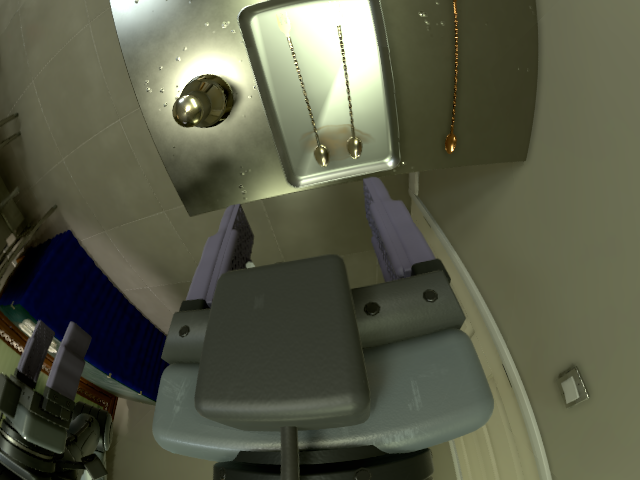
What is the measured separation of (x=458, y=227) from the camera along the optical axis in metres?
0.854

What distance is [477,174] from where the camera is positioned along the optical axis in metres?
0.652

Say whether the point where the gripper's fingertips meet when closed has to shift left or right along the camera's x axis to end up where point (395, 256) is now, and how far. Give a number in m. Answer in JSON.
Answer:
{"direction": "right", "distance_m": 0.039}

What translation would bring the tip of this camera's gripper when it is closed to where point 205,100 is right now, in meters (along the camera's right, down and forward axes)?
(-0.136, -0.157, 0.105)

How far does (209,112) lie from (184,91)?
2.24 inches

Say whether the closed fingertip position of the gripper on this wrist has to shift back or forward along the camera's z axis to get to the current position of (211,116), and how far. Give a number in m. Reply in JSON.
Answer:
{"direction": "forward", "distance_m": 0.141}

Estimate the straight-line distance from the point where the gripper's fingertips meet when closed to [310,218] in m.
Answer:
1.254

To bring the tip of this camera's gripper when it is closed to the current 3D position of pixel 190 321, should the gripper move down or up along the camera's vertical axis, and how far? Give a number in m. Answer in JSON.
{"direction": "down", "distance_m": 0.047}

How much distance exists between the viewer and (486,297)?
704mm

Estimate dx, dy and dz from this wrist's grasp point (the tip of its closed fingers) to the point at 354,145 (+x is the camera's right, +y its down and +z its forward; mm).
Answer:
(66, -136, 234)

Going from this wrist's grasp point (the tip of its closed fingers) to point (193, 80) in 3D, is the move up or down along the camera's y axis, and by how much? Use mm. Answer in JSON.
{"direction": "up", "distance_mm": 205}

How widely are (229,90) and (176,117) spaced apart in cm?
9.2

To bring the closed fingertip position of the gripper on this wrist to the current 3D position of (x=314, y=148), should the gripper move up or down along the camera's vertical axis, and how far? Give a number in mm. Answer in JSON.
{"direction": "up", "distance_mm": 130}

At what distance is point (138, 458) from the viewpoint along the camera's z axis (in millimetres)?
1515

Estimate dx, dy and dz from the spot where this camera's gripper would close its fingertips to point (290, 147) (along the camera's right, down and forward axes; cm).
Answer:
(-3.8, -13.1, 23.2)

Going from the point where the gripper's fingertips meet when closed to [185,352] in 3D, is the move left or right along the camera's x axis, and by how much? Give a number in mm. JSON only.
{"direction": "left", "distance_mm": 32}

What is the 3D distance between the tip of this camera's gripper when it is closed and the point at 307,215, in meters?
1.241

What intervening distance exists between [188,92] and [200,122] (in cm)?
5.3

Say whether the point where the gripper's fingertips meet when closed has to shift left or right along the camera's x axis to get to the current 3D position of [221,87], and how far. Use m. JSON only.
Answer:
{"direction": "left", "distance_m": 0.127}

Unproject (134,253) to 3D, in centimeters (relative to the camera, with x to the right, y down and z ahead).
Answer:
(-133.4, 9.7, 146.2)
